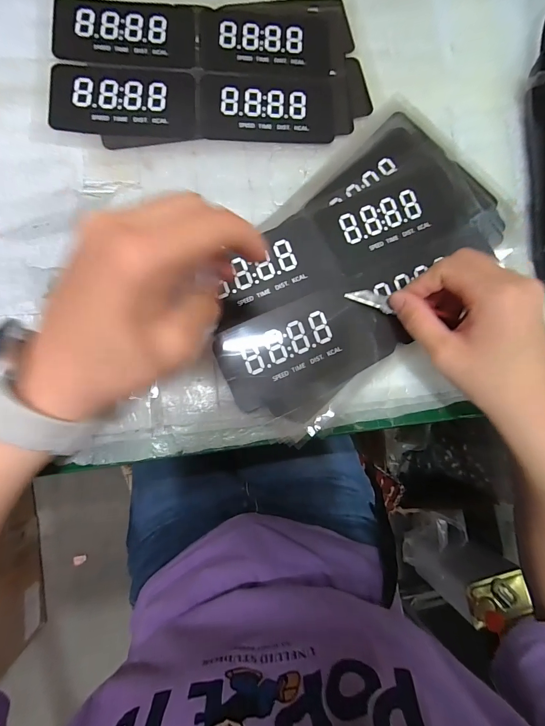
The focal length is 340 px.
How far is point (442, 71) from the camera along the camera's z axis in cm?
30.7

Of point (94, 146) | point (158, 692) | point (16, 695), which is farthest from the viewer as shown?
point (16, 695)

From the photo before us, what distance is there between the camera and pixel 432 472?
92.8cm

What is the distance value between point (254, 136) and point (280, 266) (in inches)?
4.59

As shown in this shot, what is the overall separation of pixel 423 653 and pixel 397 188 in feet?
1.125

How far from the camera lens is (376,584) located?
0.373m

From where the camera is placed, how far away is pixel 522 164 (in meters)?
0.303

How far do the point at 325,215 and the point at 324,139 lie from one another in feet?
0.235

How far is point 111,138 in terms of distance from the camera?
0.878ft

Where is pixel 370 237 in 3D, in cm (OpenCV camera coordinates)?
(7.9, -10.2, 27.5)

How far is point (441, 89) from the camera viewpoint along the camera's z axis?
0.306 m

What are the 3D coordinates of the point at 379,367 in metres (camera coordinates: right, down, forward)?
(0.085, 0.003, 0.270)

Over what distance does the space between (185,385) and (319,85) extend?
278mm

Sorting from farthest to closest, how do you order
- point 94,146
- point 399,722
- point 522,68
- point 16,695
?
point 16,695 → point 522,68 → point 94,146 → point 399,722

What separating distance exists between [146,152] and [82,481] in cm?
99.7

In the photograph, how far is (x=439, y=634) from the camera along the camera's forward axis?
82.7 cm

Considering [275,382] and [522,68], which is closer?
[275,382]

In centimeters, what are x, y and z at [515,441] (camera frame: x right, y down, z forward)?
(15.9, 5.1, 22.3)

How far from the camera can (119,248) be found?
0.129 meters

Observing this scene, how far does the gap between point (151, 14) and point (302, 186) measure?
19.2 cm

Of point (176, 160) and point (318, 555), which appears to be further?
point (318, 555)

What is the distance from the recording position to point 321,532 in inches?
16.02

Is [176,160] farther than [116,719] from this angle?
Yes
